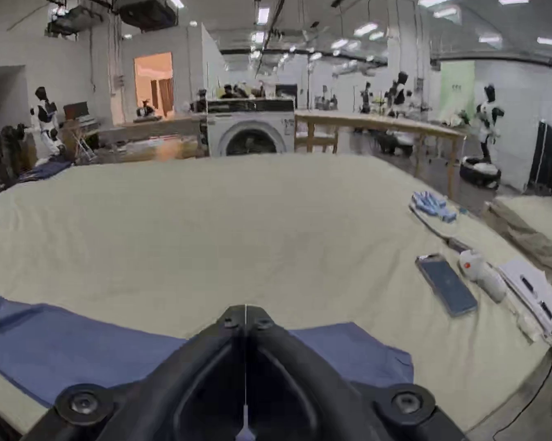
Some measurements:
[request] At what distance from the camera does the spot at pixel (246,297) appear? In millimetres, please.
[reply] The spot at pixel (246,297) sits about 322 millimetres away.
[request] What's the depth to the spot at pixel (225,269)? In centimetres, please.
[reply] 37.3 centimetres from the camera.
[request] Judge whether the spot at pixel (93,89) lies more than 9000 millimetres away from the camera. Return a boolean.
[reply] False
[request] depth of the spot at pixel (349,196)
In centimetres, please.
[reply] Somewhere near 67.4 centimetres.
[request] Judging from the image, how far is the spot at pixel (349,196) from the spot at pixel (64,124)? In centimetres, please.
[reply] Roughly 579.2 centimetres in a straight line.
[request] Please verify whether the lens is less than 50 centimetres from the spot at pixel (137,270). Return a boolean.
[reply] True
